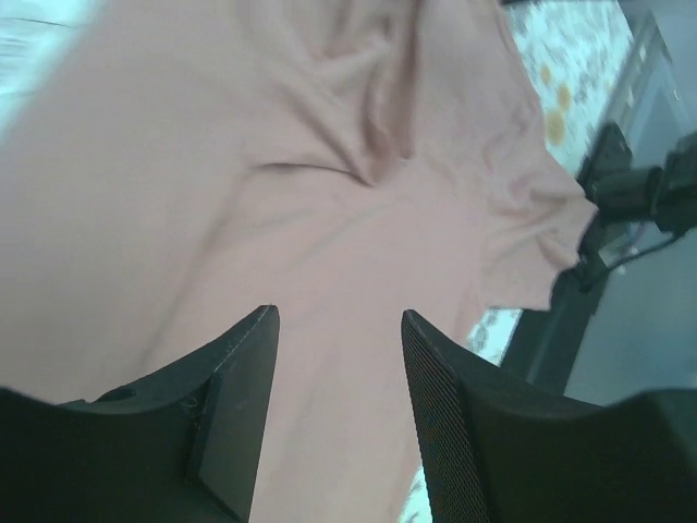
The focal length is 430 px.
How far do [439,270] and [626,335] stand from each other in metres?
0.364

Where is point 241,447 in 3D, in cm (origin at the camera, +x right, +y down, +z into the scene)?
(-2.4, 4.4, 10.2)

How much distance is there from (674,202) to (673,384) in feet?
1.282

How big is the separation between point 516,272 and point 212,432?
0.394 metres

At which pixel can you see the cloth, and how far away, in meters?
(272, 196), 0.277 meters

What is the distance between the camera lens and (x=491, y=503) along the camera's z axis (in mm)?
67

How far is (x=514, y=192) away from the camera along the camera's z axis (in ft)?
1.358

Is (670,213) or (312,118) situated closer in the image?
(312,118)

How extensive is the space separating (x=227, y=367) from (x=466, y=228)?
0.322 meters

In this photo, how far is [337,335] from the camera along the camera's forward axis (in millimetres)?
305

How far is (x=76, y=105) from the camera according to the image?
0.216 meters

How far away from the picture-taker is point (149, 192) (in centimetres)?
23.5

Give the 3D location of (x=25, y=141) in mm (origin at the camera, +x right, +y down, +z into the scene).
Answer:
(-152, -60, 205)

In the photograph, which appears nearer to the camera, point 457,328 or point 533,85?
point 457,328

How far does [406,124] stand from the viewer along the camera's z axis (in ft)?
1.109

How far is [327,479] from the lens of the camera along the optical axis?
11.94 inches

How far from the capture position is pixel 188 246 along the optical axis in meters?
0.248

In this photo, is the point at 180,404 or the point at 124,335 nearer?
the point at 180,404
